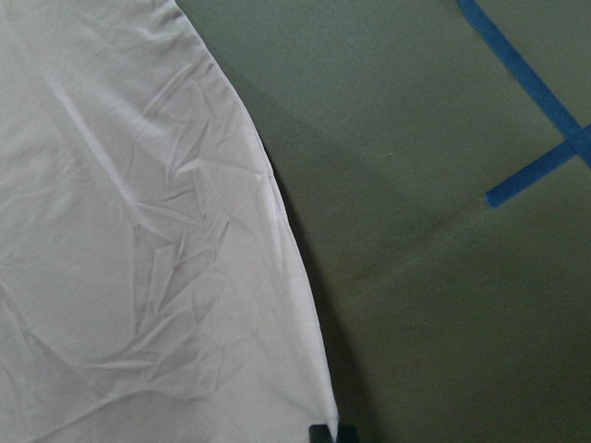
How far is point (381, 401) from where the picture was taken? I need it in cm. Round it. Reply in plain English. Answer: The camera is separated from point (381, 401) by 25 cm.
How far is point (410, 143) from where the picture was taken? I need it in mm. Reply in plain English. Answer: The z-distance from the camera to point (410, 143) is 262 mm.
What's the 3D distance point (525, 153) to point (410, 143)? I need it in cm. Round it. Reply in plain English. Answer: A straight line from point (525, 153) to point (410, 143) would be 6 cm long.
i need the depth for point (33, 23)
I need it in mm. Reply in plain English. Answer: Along the camera's viewing axis, point (33, 23) is 343 mm out.
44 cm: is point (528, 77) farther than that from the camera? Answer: no
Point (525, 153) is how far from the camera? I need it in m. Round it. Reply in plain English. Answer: Measured from the camera, point (525, 153) is 0.24 m away.
